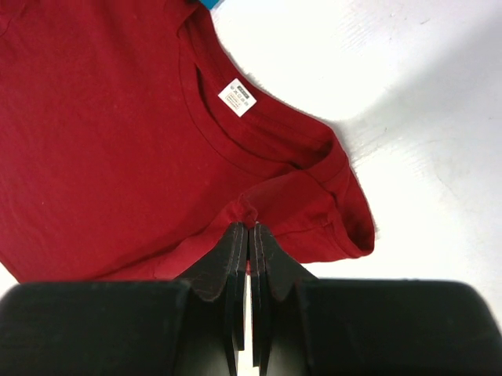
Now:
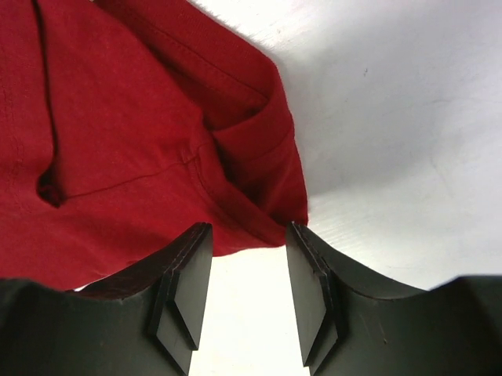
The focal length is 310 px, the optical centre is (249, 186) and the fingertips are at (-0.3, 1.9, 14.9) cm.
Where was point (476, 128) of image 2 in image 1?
[461, 155]
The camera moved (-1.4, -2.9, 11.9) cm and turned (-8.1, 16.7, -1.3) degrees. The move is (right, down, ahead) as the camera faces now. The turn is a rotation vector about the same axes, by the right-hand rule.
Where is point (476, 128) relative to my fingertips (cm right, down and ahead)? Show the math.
In image 1: (461, 155)
Lens distortion: small
With the camera's turn undone = (461, 155) rotated by (8.1, -16.7, 1.3) degrees = (352, 120)
Disparity in x = 352 - 476 = -124 px
Pixels from centre = 352 - 249 = 103 px
Depth = (focal length * move right - pixels from centre * move ahead) / disparity = (310 * (-1.4) - 103 * 11.9) / (-124) = (-434 - 1225.7) / (-124) = -1659.7 / (-124) = 13.4 cm
Right of the camera ≈ 10.0 cm
Down from the camera ≈ -2.6 cm
From the fingertips = (right, down, depth) - fingertips = (10.0, -2.6, 13.4) - (-0.3, 1.9, 14.9) = (10.3, -4.5, -1.5) cm
Between the fingers? no
